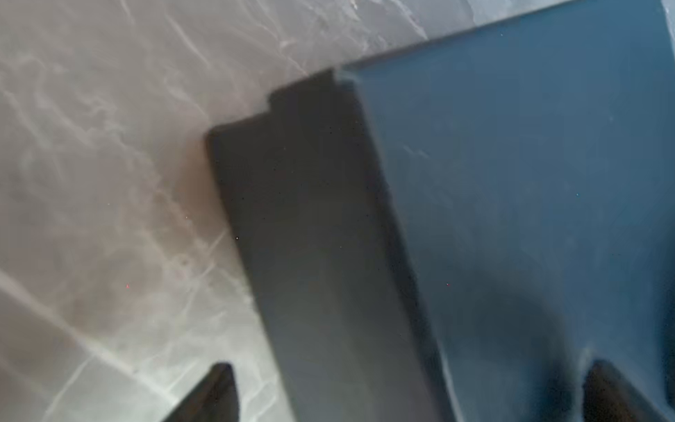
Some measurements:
- Tell me: pixel <464, 326> or pixel <128, 28>, which is nearer the camera?
- pixel <464, 326>
- 4 centimeters — is pixel <457, 320> closer than that to the camera?
- no
- Between pixel <526, 255> and pixel <187, 66>, what's closest to the camera?
- pixel <526, 255>
